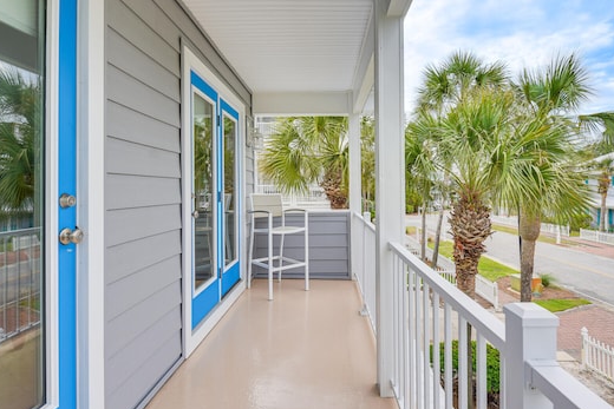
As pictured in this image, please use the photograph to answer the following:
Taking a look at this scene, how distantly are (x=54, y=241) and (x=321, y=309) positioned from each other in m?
2.78

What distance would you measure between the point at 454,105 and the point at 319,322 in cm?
238

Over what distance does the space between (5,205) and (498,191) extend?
161 cm

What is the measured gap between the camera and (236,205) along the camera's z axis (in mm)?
4454

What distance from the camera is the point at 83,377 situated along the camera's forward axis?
159cm

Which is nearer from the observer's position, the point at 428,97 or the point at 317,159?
the point at 428,97

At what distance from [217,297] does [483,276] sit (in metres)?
2.73

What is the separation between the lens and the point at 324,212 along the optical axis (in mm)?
5161

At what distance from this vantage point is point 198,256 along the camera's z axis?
3119 millimetres

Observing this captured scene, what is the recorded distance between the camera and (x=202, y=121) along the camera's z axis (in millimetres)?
3224

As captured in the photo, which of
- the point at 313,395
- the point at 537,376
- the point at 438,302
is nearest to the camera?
the point at 537,376

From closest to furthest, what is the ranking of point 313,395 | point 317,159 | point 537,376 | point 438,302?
1. point 537,376
2. point 438,302
3. point 313,395
4. point 317,159

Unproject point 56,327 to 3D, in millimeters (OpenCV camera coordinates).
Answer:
(-932, 454, 1462)

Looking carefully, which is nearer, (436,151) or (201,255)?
(436,151)

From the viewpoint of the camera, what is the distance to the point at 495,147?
1304mm

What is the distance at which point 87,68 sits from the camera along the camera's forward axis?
156 centimetres

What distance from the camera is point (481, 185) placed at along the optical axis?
139 centimetres

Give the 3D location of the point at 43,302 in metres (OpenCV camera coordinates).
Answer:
(-0.95, 0.35, 1.42)

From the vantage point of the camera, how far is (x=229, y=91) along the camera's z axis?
12.9ft

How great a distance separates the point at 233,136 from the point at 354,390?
117 inches

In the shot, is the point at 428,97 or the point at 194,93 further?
the point at 194,93

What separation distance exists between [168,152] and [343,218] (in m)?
3.09

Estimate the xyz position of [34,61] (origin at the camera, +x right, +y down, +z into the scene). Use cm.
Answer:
(-97, -51, 135)
